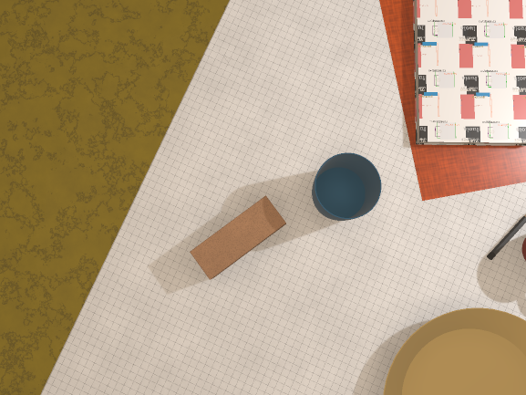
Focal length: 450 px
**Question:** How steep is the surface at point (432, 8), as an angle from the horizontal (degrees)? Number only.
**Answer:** 0

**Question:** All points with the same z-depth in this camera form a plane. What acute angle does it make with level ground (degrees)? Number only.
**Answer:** 6

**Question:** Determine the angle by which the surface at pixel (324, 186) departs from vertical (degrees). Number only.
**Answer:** 90

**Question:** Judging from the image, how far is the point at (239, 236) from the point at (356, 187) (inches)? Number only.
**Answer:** 7.5

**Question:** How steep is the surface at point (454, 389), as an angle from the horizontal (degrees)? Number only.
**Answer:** 0

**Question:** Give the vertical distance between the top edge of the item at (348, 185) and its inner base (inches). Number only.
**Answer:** 3.7

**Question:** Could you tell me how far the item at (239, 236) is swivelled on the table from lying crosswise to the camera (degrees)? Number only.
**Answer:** 36

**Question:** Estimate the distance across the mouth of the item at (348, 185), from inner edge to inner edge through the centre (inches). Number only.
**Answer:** 3.3

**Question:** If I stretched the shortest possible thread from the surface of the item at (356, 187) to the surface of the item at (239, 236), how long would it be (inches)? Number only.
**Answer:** 1.9

